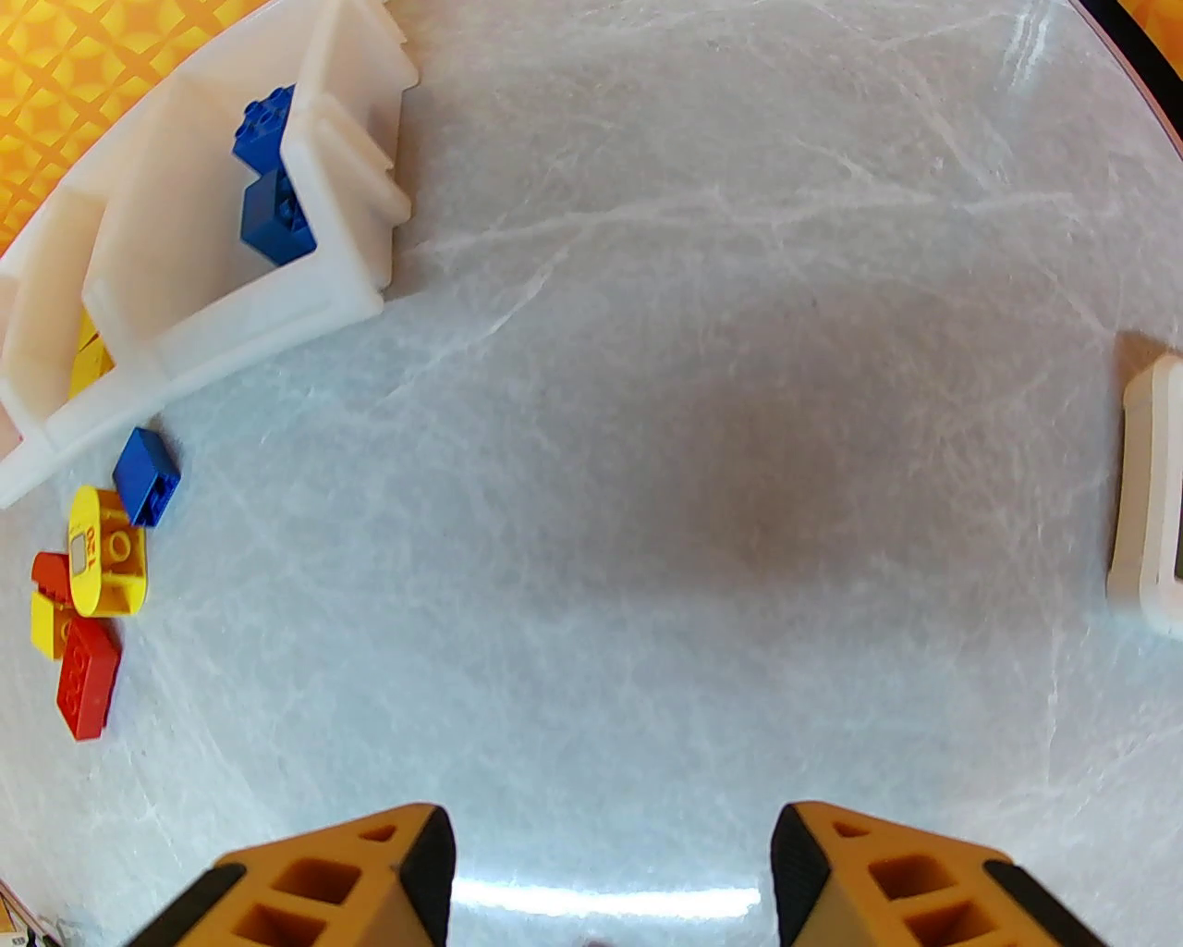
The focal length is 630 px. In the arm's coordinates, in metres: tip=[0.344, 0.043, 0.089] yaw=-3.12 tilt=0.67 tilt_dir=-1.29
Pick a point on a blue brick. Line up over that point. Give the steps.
Blue brick: pixel (145, 472)
Where the gripper would land: (664, 723)
Gap right in the picture ≈ -0.227 m
Gap up in the picture ≈ 0.089 m
Picture right, in the arm's axes = (cos(yaw), sin(yaw)) = (cos(-3.12), sin(-3.12)) = (-1.000, -0.022)
Picture up, in the arm's axes = (-sin(yaw), cos(yaw)) = (0.022, -1.000)
Move = gap right × picture right + gap up × picture up = -0.227 × (-1.000, -0.022) + 0.089 × (0.022, -1.000) = (0.229, -0.084) m
New position = tip + move = (0.344, 0.043) + (0.229, -0.084) = (0.573, -0.041) m
Length of the move = √(0.229² + (-0.084)²) = 0.244 m
Lined up to begin with (within 0.02 m)? 0.244 ≥ 0.02, so no
